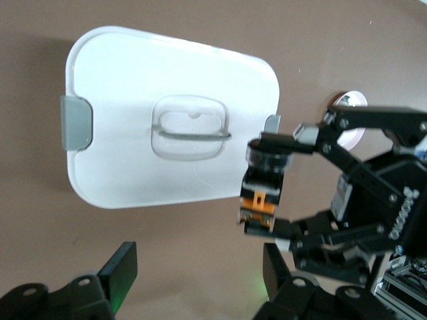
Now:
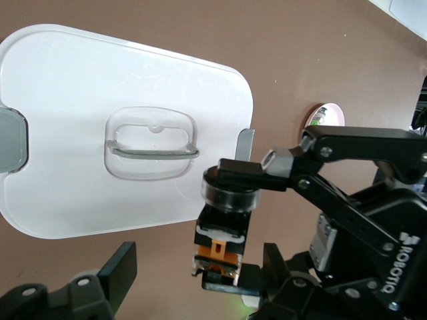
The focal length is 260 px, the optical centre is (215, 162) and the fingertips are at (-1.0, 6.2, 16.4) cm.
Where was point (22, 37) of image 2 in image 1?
[90, 39]
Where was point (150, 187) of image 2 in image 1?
[188, 166]
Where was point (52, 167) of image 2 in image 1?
[110, 147]
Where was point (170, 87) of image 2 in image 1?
[206, 77]
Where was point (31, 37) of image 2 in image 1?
[96, 38]
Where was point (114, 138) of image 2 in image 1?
[159, 123]
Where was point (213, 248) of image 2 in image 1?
[255, 200]
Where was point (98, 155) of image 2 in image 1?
[146, 137]
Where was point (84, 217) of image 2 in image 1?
[135, 190]
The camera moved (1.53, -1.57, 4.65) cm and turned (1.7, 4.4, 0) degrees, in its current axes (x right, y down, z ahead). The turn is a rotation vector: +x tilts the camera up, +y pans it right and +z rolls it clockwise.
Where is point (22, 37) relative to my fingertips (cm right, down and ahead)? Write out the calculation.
Same point in image 1: (90, 39)
Lens distortion: small
With the camera's turn undone = (90, 39) rotated by (-1.7, -4.4, 0) degrees = (66, 44)
Shift in x = 66 − 22 = 44 px
Pixels from centre = 66 − 215 = -149 px
Depth = (focal length × move right − pixels from centre × move ahead) ÷ shift = (260 × 1.53 − (-149) × 4.65) ÷ 44 = (397.8 − (-692.85)) ÷ 44 = 1090.65 ÷ 44 = 24.8 cm
Right of the camera ≈ -18.7 cm
Down from the camera ≈ -12.1 cm
From the fingertips = (right, down, depth) − fingertips = (-18.7, -12.1, 24.8) − (-1.0, 6.2, 16.4) = (-17.7, -18.3, 8.4) cm
If I closed now, would that point be between the fingertips? no
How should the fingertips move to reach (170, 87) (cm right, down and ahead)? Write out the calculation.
Same point in image 1: (206, 77)
Lens distortion: small
With the camera's turn undone = (206, 77) rotated by (-1.7, -4.4, 0) degrees = (186, 85)
Shift in x = 186 − 170 = 16 px
Pixels from centre = 186 − 215 = -29 px
Depth = (focal length × move right − pixels from centre × move ahead) ÷ shift = (260 × 1.53 − (-29) × 4.65) ÷ 16 = (397.8 − (-134.85)) ÷ 16 = 532.65 ÷ 16 = 33.3 cm
Right of the camera = (x − centre x) × depth ÷ focal length = (170 − 215) × 33.3 ÷ 260 = -5.8 cm
Down from the camera = (y − centre y) × depth ÷ focal length = (87 − 162) × 33.3 ÷ 260 = -9.6 cm
From the fingertips = (right, down, depth) − fingertips = (-5.8, -9.6, 33.3) − (-1.0, 6.2, 16.4) = (-4.8, -15.8, 16.9) cm
If I closed now, would that point be between the fingertips? no
